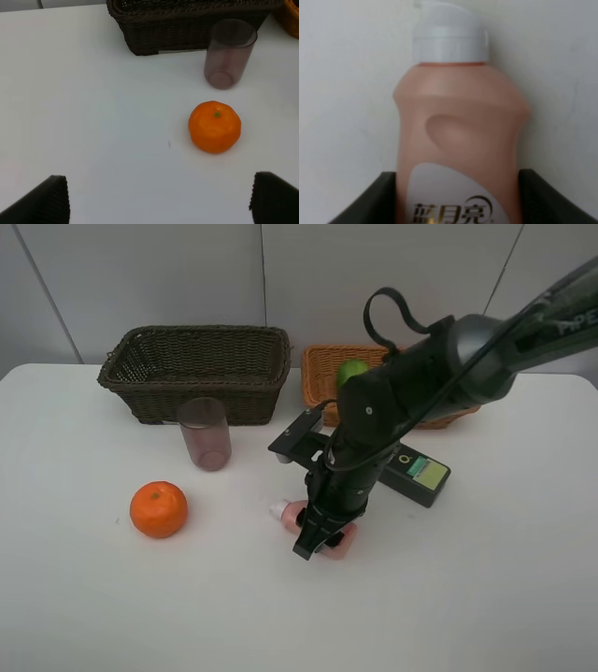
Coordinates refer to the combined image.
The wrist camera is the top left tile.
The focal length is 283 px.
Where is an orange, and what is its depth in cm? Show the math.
Pixel: (215, 127)
Edge pixels: (195, 108), (232, 145)
Size in the image = √((232 - 195)² + (145 - 108)²) = 52 px
Actual size ≈ 7.4 cm
Distance from the camera = focal length × actual size / size in the image = 283 × 7.4 / 52 = 40.3 cm
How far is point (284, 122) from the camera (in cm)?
45.7
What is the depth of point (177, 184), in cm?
39.8
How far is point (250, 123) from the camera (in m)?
0.46
